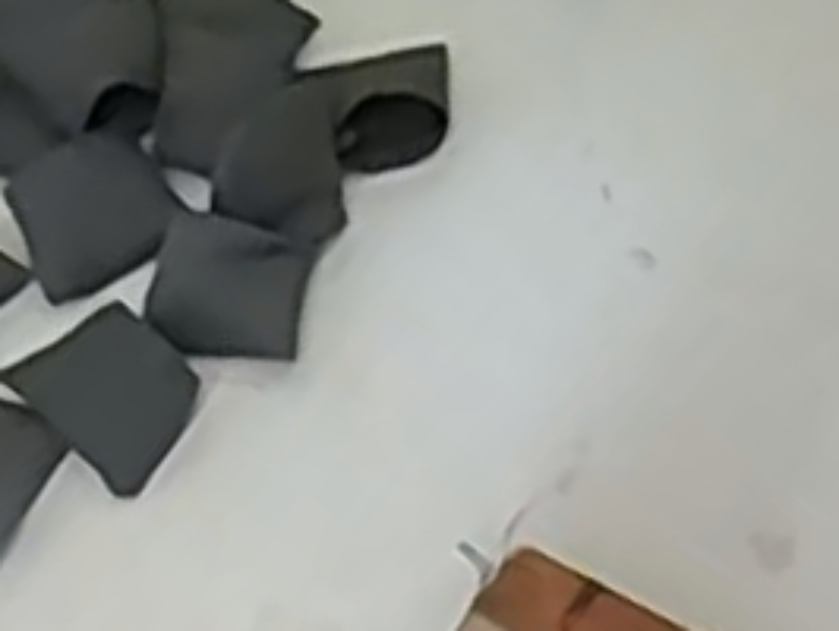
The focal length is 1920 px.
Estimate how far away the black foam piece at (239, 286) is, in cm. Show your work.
Edges: (153, 274), (304, 305)
Real span ≈ 4.0 cm
Span in pixels = √((304 − 153)² + (305 − 274)²) = 154 px
Depth = focal length × real span / span in pixels = 1920 × 4.0 / 154 = 49.9 cm
